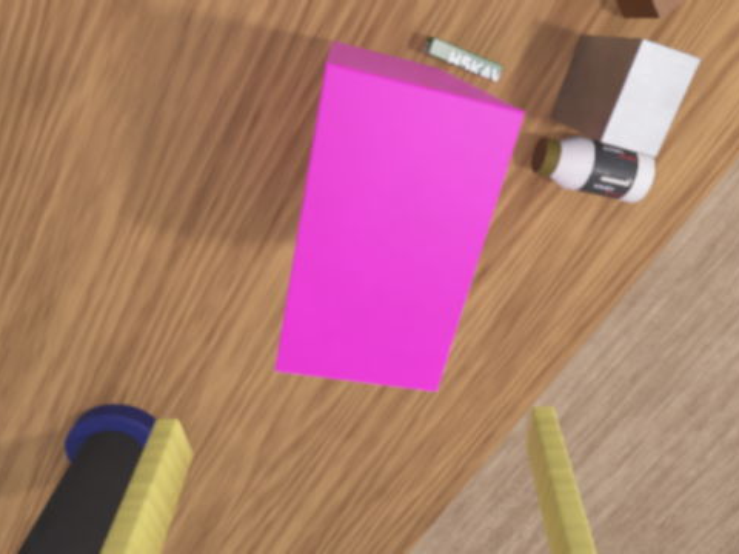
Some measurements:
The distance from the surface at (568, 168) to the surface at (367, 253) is 26.1cm.
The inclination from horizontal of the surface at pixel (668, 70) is 0°.
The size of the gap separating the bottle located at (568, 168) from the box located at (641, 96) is 0.5cm.
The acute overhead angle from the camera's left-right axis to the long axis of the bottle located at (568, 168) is 12°.
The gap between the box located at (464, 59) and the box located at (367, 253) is 0.7cm.
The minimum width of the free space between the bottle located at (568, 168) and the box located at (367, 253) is 9.9cm.
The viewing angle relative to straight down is 25°.
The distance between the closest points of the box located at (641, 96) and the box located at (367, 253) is 10.6cm.
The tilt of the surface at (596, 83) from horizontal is 90°.
